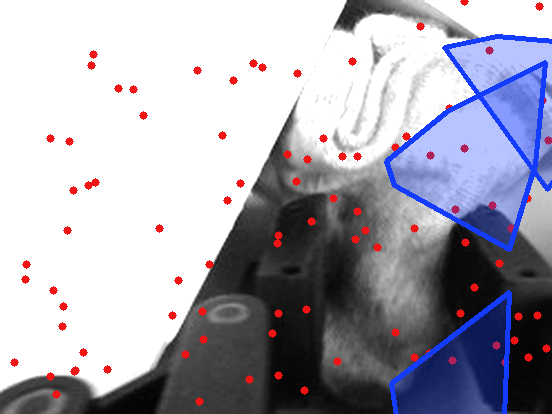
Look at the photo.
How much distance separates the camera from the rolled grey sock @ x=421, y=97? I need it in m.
0.086
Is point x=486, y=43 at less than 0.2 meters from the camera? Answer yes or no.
Yes.
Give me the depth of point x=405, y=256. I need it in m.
0.085
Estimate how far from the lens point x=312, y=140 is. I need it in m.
0.084
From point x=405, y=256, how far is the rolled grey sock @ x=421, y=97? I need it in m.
0.029
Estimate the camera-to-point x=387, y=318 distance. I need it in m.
0.086
